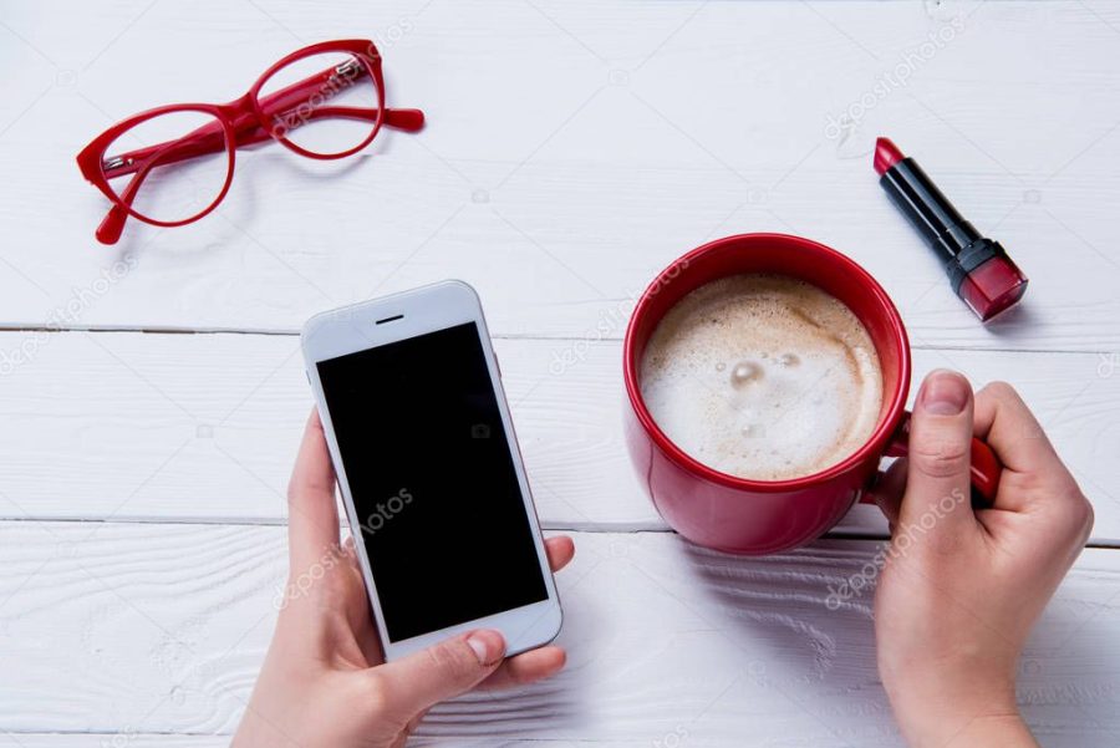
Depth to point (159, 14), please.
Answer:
685 mm
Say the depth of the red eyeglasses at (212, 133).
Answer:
666 mm
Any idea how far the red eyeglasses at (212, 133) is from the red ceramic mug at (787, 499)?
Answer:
301 mm
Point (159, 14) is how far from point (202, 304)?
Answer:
134 mm
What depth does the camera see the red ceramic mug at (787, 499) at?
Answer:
525 mm
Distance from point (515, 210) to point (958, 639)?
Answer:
250 mm
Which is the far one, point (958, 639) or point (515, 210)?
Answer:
Point (515, 210)
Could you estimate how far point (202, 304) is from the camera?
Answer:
656 mm
